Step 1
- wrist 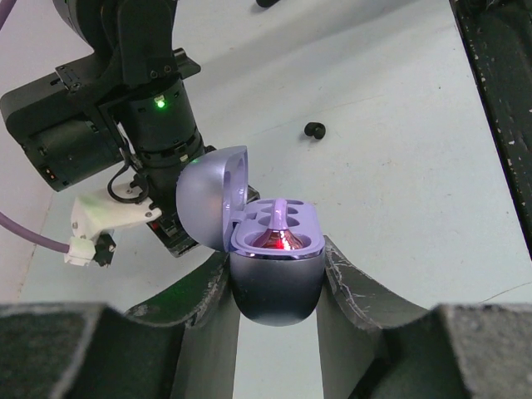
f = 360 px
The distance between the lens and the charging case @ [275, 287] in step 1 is 96 mm.
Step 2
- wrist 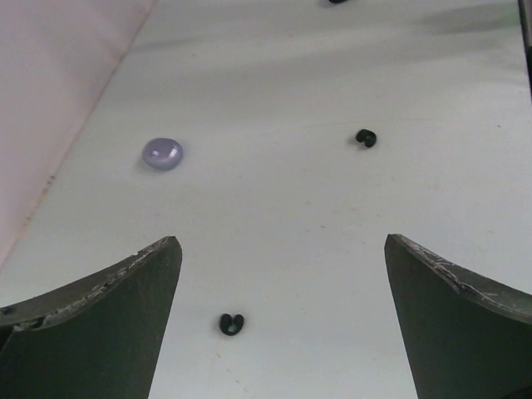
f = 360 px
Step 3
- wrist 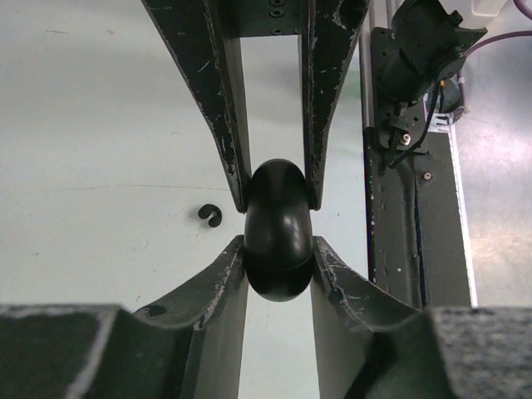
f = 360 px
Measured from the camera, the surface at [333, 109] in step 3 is 124 mm away.
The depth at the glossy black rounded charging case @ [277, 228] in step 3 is 121 mm.
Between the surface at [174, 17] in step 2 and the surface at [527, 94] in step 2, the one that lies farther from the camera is the surface at [174, 17] in step 2.
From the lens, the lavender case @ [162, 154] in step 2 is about 526 mm away.
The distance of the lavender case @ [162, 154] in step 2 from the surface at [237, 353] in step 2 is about 299 mm.
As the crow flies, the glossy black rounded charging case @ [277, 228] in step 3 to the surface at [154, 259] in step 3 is 283 mm.
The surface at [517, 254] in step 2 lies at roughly 317 mm from the camera.
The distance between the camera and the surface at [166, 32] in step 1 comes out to 225 mm.
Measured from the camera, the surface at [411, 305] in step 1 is 78 mm away.
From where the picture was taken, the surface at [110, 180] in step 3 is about 394 mm away.
